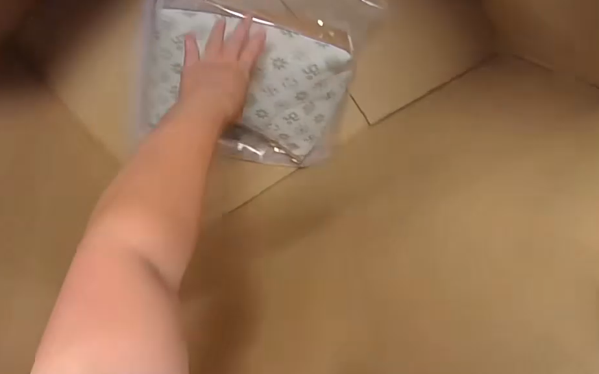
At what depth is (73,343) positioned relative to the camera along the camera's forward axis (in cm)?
16.9

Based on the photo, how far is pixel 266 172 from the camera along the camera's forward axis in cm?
74.1

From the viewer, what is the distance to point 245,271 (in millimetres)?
540

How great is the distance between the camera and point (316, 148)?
0.743 meters

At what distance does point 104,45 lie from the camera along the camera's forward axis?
2.221 ft

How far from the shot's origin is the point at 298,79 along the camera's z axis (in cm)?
55.9
